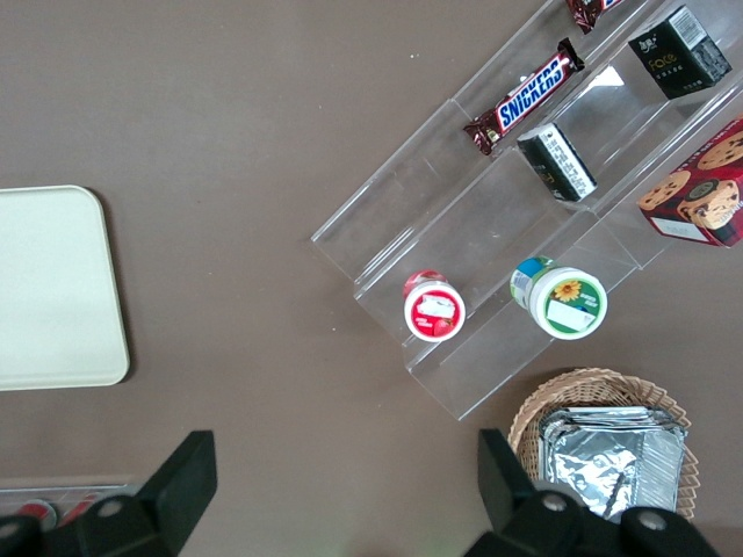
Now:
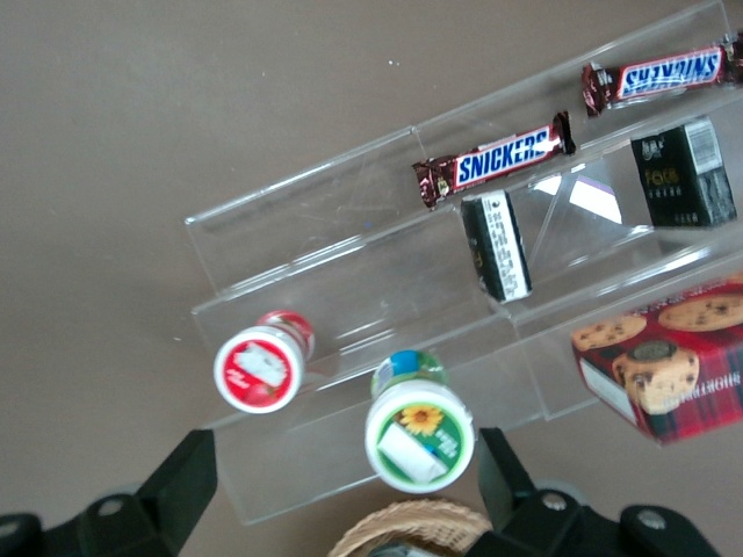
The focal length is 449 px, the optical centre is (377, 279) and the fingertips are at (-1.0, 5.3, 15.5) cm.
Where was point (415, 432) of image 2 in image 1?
[566, 300]
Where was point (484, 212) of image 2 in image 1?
[543, 144]
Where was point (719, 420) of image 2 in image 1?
out of view
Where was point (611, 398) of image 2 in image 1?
[683, 232]
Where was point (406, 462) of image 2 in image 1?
[568, 320]
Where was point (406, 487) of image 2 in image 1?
[574, 336]
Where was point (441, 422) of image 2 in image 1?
[581, 288]
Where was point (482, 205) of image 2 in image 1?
[540, 139]
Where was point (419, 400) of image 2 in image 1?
[561, 279]
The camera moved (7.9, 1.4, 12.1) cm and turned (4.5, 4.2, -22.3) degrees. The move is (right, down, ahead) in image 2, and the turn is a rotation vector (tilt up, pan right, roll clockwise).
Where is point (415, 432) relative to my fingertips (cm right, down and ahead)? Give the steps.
In image 1: (566, 300)
Lens distortion: small
With the camera's turn undone = (566, 300) rotated by (-4.5, -4.2, 22.3) degrees = (503, 397)
Parallax in x = 503 - 415 = 88 px
Pixels from centre = 503 - 377 = 126 px
Depth = (focal length · move right - pixels from centre · move ahead) / parallax = (449 · 7.9 - 126 · 12.1) / 88 = (3547.1 - 1524.6) / 88 = 2022.5 / 88 = 23.0 cm
Right of the camera = (x - centre x) · depth / focal length = (415 - 377) · 23.0 / 449 = 1.9 cm
Down from the camera = (y - centre y) · depth / focal length = (432 - 279) · 23.0 / 449 = 7.8 cm
Offset = (right, down, depth) - fingertips = (1.9, 7.8, 23.0) - (-1.0, 5.3, 15.5) = (2.9, 2.5, 7.5) cm
Is that point where the fingertips would close? no
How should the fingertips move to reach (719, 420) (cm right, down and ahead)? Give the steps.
In image 1: out of view, so can't triangulate
Depth by eye ≈ 22.1 cm
Right of the camera ≈ 17.1 cm
Down from the camera ≈ 7.1 cm
Offset = (right, down, depth) - fingertips = (17.1, 7.1, 22.1) - (-1.0, 5.3, 15.5) = (18.1, 1.8, 6.6) cm
Is that point where the fingertips would close? no
